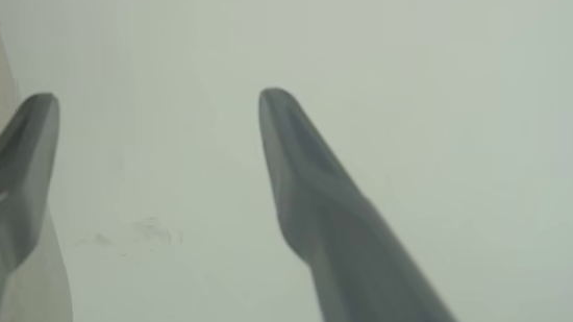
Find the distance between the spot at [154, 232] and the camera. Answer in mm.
Around 933 millimetres.

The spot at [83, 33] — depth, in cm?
Around 61 centimetres.

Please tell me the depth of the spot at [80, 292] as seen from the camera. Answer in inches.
Around 40 inches.

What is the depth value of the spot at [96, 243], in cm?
Around 93 centimetres.

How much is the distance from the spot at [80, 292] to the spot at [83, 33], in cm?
Around 61 centimetres.

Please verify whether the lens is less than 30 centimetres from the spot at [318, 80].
No.

